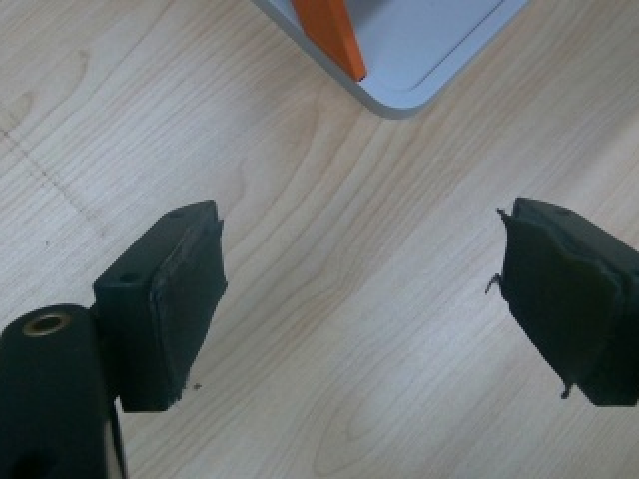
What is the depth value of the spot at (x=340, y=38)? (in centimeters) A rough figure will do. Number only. 20
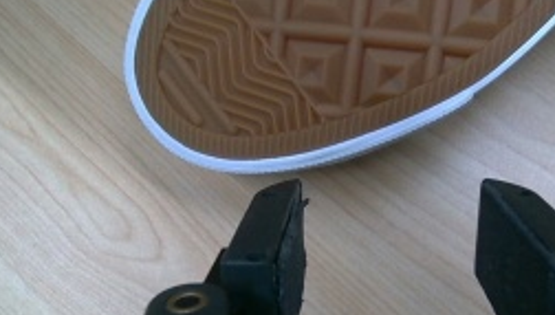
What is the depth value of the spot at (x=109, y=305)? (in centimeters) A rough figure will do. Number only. 17
